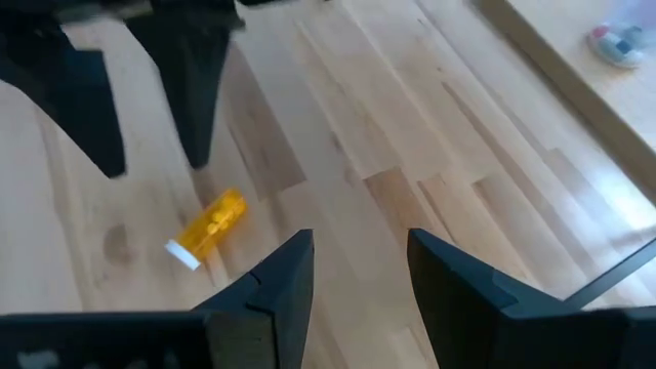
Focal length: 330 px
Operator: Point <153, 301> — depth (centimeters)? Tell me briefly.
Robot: 23.1 cm from the camera.
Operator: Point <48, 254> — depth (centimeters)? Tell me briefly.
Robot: 23.6 cm from the camera.
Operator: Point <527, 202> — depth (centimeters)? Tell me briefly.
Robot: 30.1 cm from the camera.
